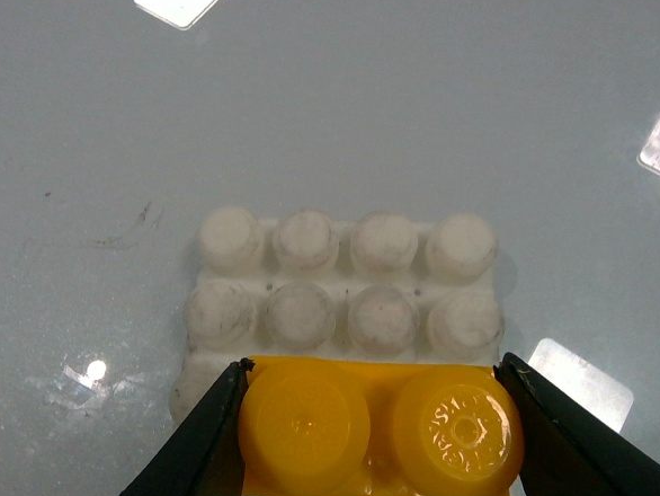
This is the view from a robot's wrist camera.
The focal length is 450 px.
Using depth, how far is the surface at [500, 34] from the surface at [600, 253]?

~13.6 cm.

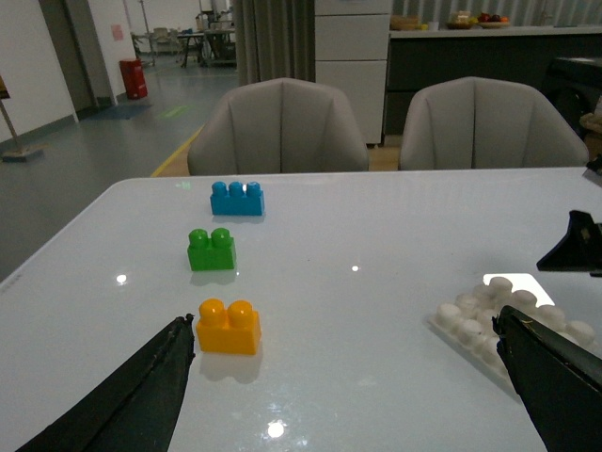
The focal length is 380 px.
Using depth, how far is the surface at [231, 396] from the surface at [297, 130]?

~77.3 cm.

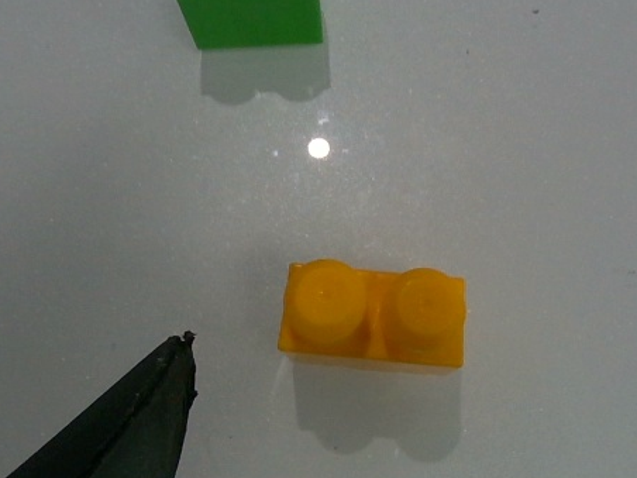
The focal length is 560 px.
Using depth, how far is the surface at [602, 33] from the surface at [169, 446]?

~29.1 cm.

